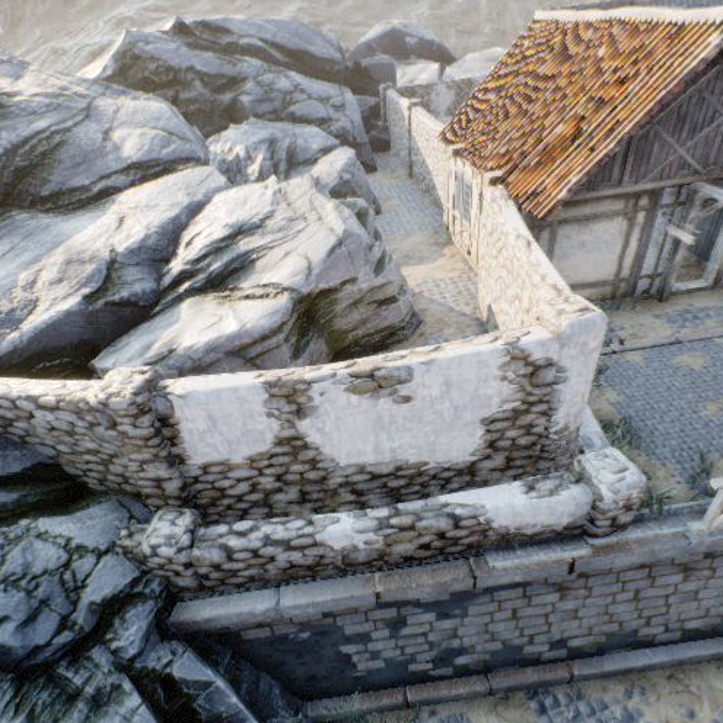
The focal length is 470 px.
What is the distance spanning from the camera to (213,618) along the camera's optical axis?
6.79 metres

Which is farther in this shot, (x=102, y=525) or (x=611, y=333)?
(x=611, y=333)

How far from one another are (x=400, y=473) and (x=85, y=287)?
7.21 m

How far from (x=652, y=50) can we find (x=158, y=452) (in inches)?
454

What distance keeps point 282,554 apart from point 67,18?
84.7 meters

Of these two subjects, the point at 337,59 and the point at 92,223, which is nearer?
the point at 92,223

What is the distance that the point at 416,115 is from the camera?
62.5ft

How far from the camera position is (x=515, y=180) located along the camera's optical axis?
10.7 meters

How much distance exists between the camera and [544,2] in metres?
57.0

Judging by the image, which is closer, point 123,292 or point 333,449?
point 333,449

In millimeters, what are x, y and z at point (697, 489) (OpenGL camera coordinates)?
(5296, -2001, -7823)

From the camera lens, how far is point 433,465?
743 cm

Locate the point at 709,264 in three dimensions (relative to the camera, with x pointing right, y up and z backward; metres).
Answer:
(8.62, 2.44, -12.06)

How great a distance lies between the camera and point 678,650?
8691 millimetres

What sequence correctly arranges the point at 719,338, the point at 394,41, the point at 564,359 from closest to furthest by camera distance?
the point at 564,359 → the point at 719,338 → the point at 394,41

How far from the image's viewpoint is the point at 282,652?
772 cm

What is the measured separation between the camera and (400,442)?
700cm

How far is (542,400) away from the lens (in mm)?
6839

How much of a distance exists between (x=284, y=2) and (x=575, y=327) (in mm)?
69668

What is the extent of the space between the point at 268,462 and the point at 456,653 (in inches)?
187

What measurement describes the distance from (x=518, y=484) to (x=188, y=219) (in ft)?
32.6

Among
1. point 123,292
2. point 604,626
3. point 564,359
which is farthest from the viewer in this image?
point 123,292

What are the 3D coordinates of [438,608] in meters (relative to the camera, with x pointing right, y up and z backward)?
(1.18, -3.89, -7.64)
